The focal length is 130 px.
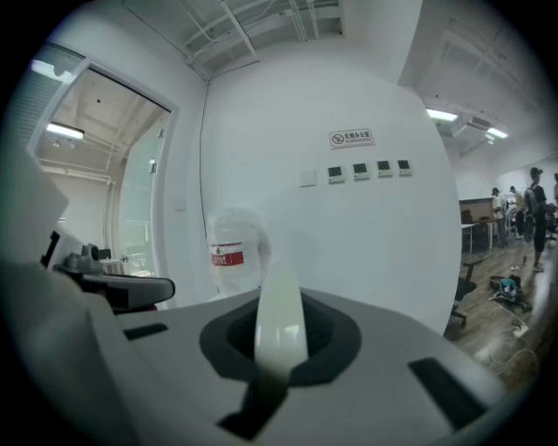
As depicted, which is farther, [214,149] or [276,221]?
[214,149]

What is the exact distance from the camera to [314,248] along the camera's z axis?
677mm

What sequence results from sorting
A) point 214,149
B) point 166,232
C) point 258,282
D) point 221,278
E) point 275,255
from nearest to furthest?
point 221,278 → point 258,282 → point 275,255 → point 166,232 → point 214,149

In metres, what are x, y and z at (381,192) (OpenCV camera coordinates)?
(0.511, -0.153, 0.571)

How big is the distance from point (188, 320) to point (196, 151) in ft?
4.605

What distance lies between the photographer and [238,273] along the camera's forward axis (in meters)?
0.564

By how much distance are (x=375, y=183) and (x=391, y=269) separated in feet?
1.497

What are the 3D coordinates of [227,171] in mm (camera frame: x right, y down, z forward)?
(-391, -366, 873)

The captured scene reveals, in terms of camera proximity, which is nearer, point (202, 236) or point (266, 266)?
point (266, 266)

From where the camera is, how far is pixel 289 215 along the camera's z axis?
2.375 feet

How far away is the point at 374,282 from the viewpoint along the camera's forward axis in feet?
1.869

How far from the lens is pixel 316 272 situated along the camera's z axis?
2.198ft

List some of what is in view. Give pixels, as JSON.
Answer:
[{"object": "container", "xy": [280, 321]}]

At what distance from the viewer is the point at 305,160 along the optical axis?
2.291ft

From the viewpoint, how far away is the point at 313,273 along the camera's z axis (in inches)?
26.54

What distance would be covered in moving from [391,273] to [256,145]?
1104 millimetres

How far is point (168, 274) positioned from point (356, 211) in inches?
53.19

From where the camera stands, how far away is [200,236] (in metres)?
0.941
